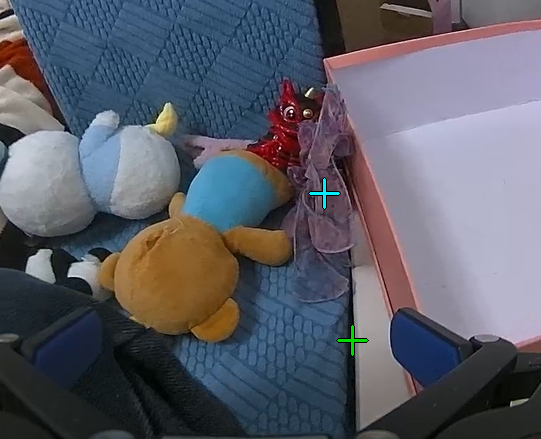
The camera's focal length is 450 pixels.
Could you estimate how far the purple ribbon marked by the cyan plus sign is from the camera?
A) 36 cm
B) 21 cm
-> A
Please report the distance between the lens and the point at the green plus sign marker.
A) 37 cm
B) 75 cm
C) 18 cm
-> A
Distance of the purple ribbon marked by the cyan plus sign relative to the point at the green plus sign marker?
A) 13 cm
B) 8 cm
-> A
